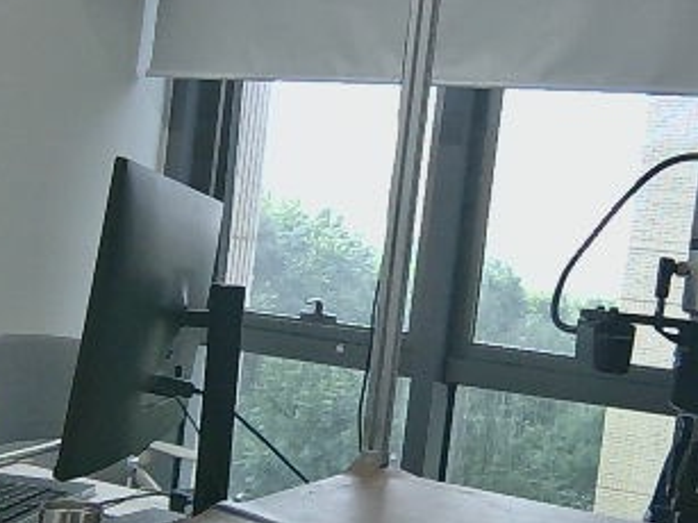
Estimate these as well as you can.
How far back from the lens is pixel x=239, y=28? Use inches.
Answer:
Around 113.4 in.
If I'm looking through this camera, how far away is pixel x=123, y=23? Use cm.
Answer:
Approximately 286.7 cm.
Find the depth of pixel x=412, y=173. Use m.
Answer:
1.408 m, roughly.
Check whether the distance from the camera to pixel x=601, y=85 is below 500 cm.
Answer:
Yes
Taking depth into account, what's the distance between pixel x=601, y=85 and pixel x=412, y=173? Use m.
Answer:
They're about 1.274 m apart.
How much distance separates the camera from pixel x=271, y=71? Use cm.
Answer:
284.6 cm from the camera.
